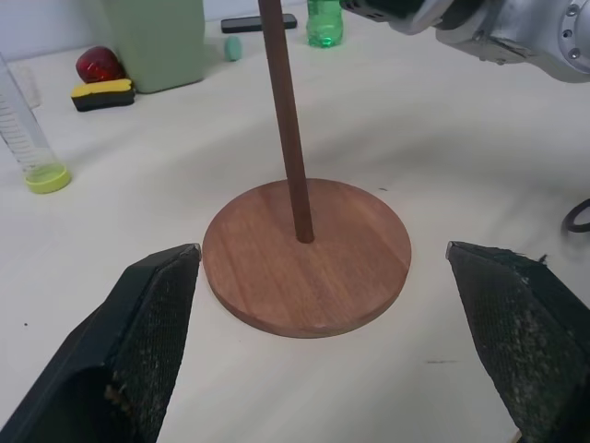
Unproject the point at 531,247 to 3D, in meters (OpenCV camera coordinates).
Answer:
(0.168, 0.019, 0.258)

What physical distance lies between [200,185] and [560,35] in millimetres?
279

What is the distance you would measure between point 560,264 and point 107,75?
0.534 meters

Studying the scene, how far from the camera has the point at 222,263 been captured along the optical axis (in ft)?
0.792

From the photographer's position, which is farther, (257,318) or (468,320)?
(257,318)

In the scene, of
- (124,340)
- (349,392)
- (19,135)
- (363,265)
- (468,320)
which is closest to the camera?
(124,340)

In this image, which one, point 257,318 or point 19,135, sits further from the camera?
point 19,135

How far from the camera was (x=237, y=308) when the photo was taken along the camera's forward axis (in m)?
0.216

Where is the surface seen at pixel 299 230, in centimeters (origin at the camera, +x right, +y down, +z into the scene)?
(0.2, 0.6, 24.9)

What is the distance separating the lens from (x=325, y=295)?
22.0cm

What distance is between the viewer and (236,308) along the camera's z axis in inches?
8.51

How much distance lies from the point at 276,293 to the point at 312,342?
36mm

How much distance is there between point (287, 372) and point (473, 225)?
18.0 cm

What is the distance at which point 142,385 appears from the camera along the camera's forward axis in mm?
65

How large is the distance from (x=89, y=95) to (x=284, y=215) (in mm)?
342

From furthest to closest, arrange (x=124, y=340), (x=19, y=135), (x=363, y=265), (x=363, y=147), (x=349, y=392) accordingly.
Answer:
(x=363, y=147) > (x=19, y=135) > (x=363, y=265) > (x=349, y=392) > (x=124, y=340)

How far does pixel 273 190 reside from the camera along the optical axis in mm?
296

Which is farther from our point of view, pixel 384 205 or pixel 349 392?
pixel 384 205

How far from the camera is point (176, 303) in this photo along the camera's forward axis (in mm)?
83

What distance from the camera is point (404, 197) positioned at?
0.306 m

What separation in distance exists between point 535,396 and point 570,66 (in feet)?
0.759

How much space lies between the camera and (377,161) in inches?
13.63

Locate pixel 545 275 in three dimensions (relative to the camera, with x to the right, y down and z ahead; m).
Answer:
(0.048, 0.010, 0.070)
